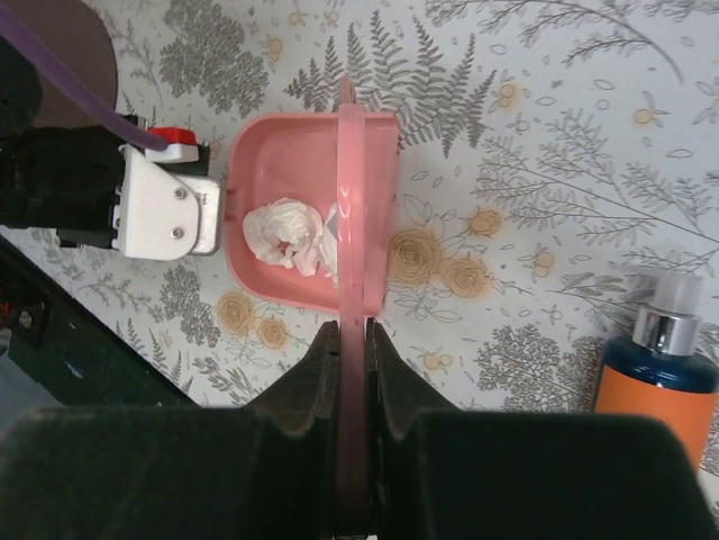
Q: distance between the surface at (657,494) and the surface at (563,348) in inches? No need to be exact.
11
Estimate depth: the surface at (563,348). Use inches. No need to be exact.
11
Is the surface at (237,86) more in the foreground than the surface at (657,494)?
No
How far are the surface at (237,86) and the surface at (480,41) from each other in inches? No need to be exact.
8
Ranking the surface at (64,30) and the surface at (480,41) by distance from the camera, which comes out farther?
surface at (64,30)
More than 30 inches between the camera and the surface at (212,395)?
No
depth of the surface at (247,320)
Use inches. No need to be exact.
15
